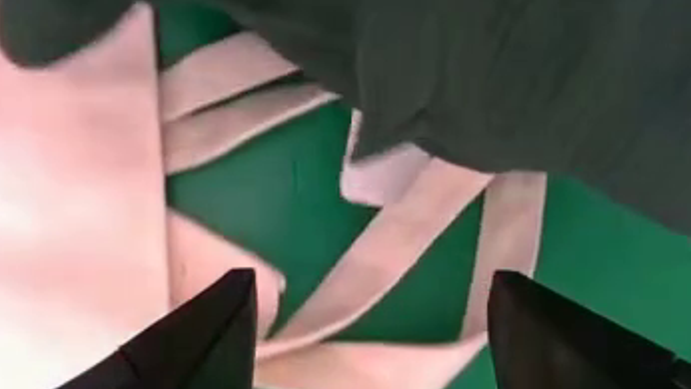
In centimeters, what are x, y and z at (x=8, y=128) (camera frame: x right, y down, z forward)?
(-13.1, -2.6, 24.1)

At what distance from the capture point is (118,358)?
0.069 metres

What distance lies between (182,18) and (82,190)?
85mm

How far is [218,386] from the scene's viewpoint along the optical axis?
0.078 meters

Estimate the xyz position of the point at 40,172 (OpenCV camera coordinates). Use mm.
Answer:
(-118, -9, 242)

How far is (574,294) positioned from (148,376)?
245mm

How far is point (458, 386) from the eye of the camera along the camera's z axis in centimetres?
26.8

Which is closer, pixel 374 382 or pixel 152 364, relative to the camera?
pixel 152 364

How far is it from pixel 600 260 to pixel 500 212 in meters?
0.048

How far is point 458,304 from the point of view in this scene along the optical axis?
0.271 m

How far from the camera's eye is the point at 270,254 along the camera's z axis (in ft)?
0.865

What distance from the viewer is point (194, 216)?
26.0 centimetres

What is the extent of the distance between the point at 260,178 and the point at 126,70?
0.070 m

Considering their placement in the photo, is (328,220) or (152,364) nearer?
(152,364)

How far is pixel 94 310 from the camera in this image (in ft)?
0.785

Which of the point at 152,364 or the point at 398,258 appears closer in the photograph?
the point at 152,364

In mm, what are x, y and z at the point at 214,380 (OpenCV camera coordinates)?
(-16, 22, 77)

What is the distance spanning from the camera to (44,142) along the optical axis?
0.243 m

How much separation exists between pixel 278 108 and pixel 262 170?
0.027 metres

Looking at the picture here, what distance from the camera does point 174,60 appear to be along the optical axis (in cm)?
26.7

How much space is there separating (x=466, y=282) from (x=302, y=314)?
0.069m
